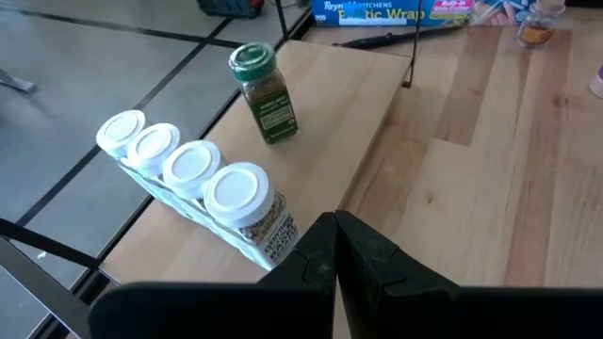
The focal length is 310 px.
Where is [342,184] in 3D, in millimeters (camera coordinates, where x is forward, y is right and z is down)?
(313, 40, 13)

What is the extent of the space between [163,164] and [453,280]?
0.273 m

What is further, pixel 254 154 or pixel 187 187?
pixel 254 154

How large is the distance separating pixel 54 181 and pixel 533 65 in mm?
2095

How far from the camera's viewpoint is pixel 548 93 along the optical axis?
385 mm

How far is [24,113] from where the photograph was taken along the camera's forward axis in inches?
82.98

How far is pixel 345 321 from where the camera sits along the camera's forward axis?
0.916 ft

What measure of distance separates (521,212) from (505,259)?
2.22 inches

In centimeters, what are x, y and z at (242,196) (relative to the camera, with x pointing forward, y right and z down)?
(19.5, -3.9, 1.6)

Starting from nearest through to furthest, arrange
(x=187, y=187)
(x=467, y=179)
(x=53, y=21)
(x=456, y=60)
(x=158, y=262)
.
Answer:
(x=187, y=187)
(x=158, y=262)
(x=467, y=179)
(x=456, y=60)
(x=53, y=21)

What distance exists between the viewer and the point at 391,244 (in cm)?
7.7

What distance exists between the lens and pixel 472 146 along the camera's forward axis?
362 mm

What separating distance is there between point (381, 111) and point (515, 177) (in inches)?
6.40

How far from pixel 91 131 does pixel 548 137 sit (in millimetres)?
2188

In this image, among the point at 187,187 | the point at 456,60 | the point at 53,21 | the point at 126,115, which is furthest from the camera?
the point at 53,21

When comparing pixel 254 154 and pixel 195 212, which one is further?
pixel 254 154

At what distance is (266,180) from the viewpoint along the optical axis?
20.0cm

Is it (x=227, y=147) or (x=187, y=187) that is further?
(x=227, y=147)

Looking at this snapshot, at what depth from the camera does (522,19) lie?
45.7 centimetres

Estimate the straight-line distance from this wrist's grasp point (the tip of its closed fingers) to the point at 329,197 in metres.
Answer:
0.198

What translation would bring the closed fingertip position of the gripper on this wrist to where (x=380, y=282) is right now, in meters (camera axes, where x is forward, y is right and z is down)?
(-0.051, 0.005, 0.002)

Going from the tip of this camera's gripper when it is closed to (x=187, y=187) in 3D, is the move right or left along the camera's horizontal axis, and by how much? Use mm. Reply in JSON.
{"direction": "left", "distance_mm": 90}

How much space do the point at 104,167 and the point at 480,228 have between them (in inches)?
72.09

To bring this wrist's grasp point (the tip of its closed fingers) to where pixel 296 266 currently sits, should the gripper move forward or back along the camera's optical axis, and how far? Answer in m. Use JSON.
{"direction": "back", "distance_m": 0.045}

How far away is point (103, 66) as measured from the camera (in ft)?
7.532

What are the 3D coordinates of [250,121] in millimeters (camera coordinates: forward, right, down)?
(389, -68, -63)

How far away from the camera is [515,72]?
41.7cm
